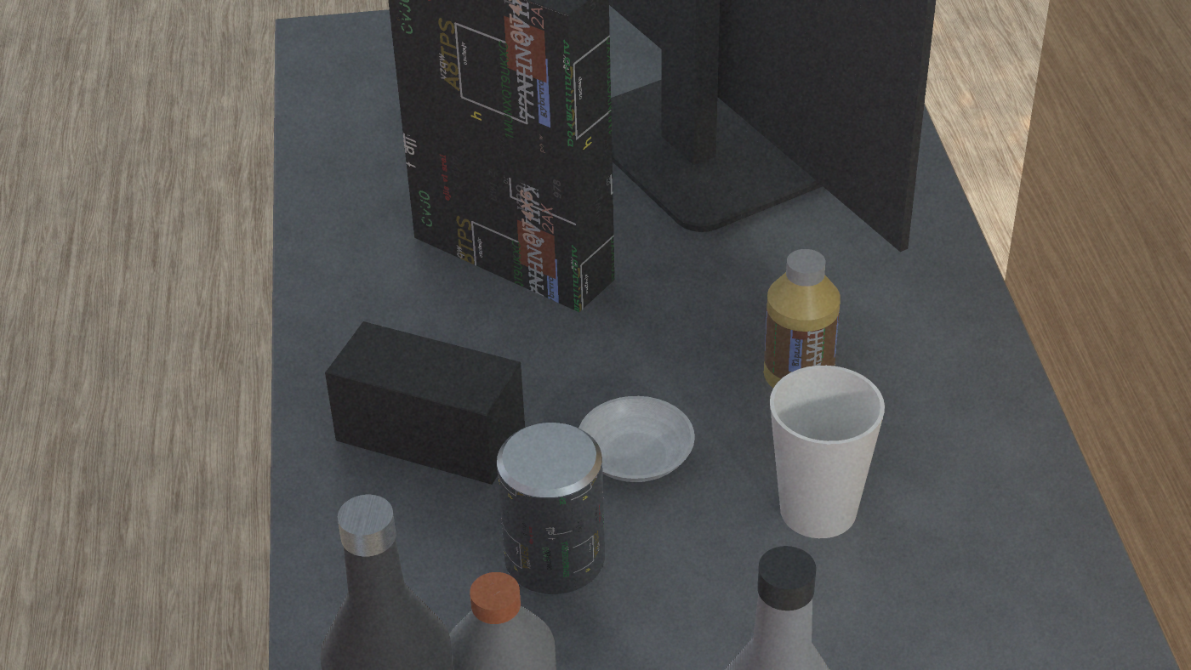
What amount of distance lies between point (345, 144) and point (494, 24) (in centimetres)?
37.4

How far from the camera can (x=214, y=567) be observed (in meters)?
2.426

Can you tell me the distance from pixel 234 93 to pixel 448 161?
1761 millimetres

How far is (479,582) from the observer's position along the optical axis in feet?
3.710

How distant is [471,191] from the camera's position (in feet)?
5.204

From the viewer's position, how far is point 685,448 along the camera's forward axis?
1.444 meters

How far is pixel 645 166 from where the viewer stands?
1.730 m

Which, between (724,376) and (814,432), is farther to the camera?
(724,376)

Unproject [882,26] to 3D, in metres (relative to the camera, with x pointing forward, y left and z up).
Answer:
(1.431, -0.220, 0.236)

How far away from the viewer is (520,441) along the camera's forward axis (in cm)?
132.0

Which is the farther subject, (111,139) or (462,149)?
(111,139)

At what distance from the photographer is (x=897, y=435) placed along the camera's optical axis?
1472mm

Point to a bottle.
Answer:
(800, 317)

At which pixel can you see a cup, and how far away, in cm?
[823, 467], 133.0 cm

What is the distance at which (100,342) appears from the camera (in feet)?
9.069

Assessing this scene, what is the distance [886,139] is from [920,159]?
0.272 m

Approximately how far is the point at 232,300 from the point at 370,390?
1.457 m

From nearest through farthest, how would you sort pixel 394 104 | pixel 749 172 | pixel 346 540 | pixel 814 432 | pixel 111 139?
pixel 346 540 → pixel 814 432 → pixel 749 172 → pixel 394 104 → pixel 111 139

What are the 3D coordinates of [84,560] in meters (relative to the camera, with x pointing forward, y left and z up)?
(2.440, 0.667, -0.295)
